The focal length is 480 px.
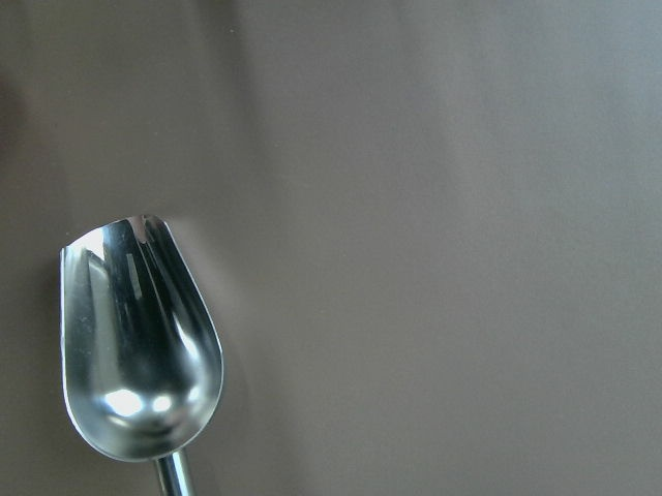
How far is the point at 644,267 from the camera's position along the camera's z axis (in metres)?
0.318

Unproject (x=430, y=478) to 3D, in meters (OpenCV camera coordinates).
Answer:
(0.066, 0.157, 0.322)

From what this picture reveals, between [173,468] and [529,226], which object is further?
[529,226]

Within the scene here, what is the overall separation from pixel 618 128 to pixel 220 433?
33.4 cm

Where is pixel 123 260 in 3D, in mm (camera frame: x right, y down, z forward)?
(-132, 9, 304)

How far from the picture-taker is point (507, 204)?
31.7 cm

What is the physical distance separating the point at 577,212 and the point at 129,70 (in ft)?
1.020

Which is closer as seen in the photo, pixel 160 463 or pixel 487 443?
pixel 160 463

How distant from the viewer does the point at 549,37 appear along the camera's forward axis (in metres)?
0.314

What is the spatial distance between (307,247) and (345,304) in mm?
46

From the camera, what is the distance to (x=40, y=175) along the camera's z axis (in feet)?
1.042

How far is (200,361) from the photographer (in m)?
0.291

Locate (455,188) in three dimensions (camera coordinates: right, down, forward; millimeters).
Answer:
(82, -38, 317)

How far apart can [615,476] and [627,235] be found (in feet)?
0.538

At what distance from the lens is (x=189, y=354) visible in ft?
0.962

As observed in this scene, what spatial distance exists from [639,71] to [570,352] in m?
0.192

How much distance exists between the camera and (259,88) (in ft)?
1.036

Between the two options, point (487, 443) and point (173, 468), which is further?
point (487, 443)

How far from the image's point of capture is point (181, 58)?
31.5cm

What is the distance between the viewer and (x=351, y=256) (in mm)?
318

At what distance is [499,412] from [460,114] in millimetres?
201
